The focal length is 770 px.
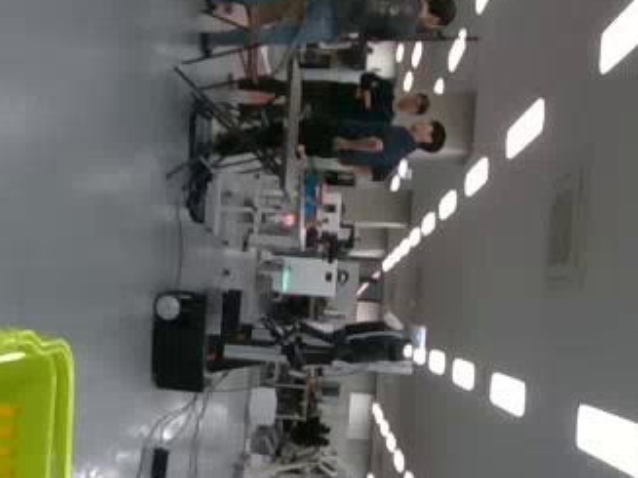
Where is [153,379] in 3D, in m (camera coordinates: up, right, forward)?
(-0.850, -1.002, 4.513)

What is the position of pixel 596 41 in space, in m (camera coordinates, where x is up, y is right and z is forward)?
(1.268, 1.768, 5.338)

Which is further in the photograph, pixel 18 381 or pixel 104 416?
pixel 104 416

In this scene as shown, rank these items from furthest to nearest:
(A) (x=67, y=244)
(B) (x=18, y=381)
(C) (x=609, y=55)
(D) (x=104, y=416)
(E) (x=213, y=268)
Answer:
(E) (x=213, y=268)
(C) (x=609, y=55)
(D) (x=104, y=416)
(A) (x=67, y=244)
(B) (x=18, y=381)

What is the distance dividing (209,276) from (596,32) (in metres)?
3.28

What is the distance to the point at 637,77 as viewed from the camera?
4.69 metres

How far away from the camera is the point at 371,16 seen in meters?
5.15

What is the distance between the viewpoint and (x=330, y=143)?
18.843 ft

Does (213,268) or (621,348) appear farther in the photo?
(213,268)

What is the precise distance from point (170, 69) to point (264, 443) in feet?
17.22

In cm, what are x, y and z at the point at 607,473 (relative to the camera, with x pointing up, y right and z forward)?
(-133.1, 161.6, 449.5)

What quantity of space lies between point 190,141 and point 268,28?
912 mm

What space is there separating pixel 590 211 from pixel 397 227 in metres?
3.96

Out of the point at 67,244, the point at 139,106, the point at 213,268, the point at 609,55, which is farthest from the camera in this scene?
the point at 213,268

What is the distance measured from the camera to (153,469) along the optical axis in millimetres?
4648

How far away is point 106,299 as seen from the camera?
3.56 m

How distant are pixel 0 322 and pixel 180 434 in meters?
3.21

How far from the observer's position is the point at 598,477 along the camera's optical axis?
4.64 meters

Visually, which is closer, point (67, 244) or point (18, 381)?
point (18, 381)

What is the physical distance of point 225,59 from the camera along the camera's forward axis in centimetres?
614.3

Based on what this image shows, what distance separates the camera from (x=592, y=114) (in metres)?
5.30

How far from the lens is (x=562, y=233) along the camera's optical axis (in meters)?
5.60

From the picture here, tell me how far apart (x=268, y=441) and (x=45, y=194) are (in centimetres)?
640.3
